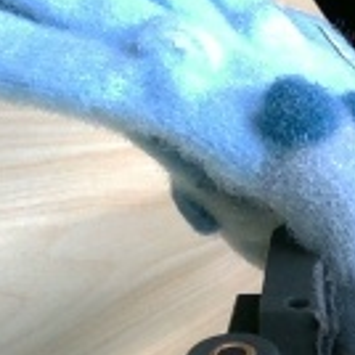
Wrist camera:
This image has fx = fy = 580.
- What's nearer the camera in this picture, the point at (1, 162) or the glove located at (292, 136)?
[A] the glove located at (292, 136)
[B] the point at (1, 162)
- A
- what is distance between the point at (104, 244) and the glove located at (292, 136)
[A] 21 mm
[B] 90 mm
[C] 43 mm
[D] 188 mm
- D
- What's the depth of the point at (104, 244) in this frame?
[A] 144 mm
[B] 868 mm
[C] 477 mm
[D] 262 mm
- D
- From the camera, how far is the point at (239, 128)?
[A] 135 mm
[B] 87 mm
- B
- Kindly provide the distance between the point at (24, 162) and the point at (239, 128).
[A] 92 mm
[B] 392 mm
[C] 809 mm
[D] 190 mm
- D
